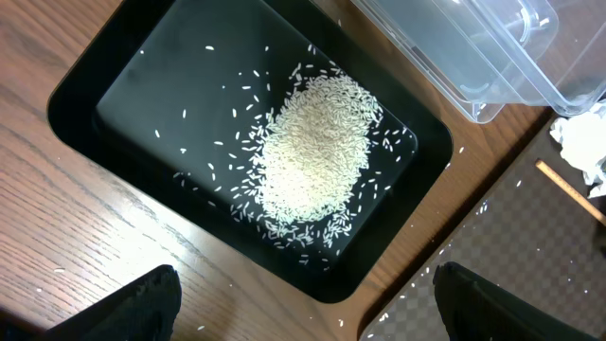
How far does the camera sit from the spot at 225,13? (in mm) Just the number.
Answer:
253
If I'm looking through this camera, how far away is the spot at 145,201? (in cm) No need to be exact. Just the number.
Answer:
26
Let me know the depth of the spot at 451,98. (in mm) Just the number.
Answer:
304
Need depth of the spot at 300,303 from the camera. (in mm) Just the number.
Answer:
306
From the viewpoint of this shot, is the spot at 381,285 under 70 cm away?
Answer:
Yes
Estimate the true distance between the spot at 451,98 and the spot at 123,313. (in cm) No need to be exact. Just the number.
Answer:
32
